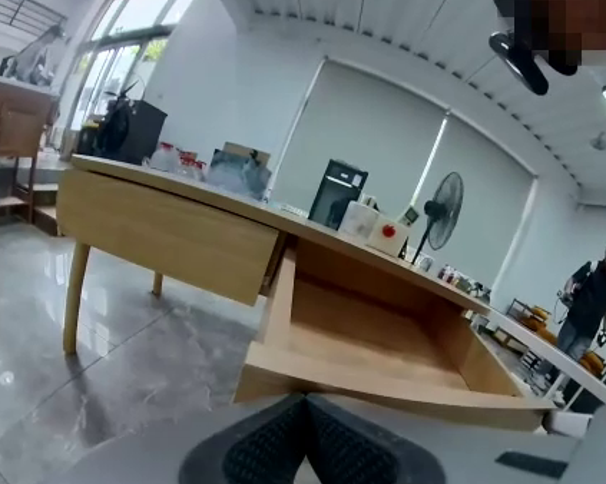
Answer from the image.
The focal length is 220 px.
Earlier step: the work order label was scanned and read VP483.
please estimate depth for the spot at x=447, y=143
Answer in m. Digits only.

2.66

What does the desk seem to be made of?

It seems to be made of light-coloured wood.

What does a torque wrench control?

How tightly a bolt is turned.

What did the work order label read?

VP483

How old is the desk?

Can't tell from the photo.

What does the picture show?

A tilted, wide-angle view of a bright room with a desk whose empty drawer is pulled open in front of a black gripper.

